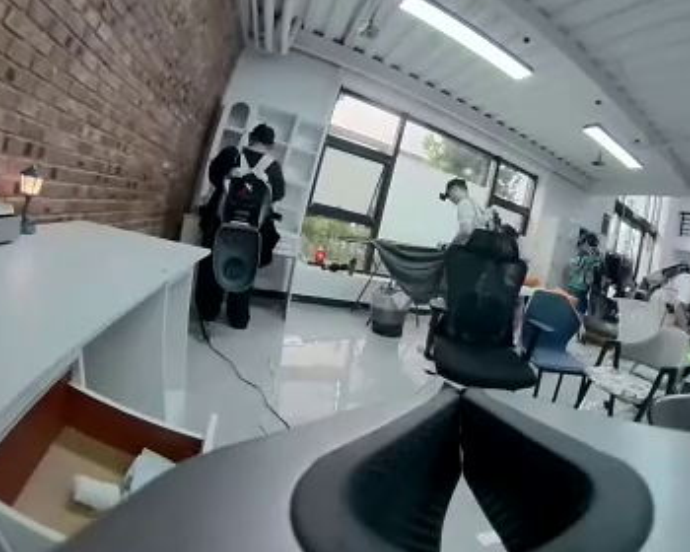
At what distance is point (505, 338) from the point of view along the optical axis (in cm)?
159.8

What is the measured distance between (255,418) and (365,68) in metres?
3.56

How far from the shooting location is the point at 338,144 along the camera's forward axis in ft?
11.82

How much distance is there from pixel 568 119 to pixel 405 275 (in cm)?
279.3

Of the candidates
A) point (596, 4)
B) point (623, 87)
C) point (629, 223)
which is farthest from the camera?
point (629, 223)

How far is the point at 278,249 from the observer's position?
9.147ft

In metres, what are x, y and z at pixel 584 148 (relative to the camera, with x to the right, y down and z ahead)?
(3.288, -1.854, 3.076)

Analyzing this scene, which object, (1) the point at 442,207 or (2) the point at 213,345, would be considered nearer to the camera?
(2) the point at 213,345

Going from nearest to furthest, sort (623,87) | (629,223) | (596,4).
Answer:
(596,4) → (623,87) → (629,223)

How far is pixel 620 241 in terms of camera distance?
304.8 cm

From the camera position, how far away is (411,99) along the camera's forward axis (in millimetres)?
3458

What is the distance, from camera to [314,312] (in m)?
3.29

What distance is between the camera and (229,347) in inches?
84.48

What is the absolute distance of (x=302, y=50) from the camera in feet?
9.73

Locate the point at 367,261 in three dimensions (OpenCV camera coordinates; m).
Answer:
(0.282, -0.189, 3.906)

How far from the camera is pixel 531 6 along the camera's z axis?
1.40 m

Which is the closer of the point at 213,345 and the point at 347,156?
the point at 213,345

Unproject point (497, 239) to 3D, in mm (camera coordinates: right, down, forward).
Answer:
(893, -215, 1604)

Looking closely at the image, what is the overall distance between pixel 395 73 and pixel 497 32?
150.4 cm

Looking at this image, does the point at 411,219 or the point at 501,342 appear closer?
the point at 501,342

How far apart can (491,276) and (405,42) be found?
2.68m

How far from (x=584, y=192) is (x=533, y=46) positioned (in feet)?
9.35

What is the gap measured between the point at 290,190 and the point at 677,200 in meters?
5.30
